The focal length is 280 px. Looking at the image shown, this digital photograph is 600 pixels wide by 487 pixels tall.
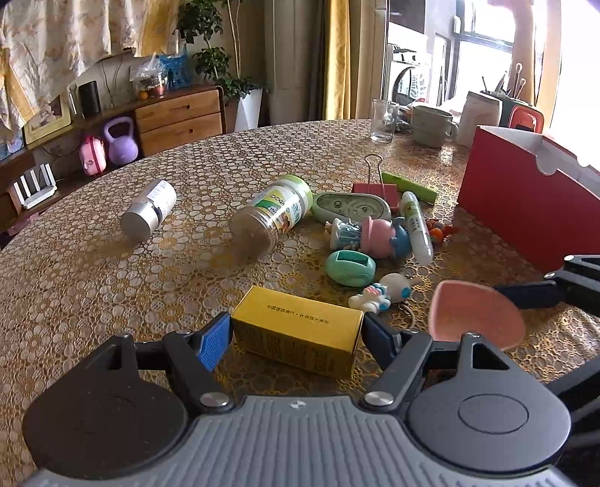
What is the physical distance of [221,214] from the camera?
29.5cm

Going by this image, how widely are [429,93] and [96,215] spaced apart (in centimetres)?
265.2

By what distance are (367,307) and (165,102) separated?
1.506 meters

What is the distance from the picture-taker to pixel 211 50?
51.44 inches

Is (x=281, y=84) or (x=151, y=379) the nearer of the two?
(x=151, y=379)

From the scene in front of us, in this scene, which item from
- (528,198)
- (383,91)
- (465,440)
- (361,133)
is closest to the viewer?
(465,440)

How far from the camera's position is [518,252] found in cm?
24.7

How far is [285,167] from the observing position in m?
0.389

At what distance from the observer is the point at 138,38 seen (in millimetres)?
1020

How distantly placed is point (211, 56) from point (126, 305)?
5.521ft

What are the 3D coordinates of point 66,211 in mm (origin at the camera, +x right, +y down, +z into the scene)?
(-346, -57, 313)

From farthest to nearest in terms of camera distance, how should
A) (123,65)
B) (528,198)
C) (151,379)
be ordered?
(123,65) → (528,198) → (151,379)

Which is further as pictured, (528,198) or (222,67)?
(222,67)

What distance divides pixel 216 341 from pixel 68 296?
19.2cm

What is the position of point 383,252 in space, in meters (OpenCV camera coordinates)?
(0.070, 0.003, 0.224)

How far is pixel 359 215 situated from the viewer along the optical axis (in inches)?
10.30

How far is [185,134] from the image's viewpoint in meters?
1.381

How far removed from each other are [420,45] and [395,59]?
451 millimetres

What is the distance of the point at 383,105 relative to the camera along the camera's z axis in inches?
17.91

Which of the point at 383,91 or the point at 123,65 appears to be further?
the point at 383,91

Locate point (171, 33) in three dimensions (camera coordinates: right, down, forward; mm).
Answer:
(-718, -1223, 1118)

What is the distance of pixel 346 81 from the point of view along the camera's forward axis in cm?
149.2

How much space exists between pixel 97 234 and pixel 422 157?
0.509 meters
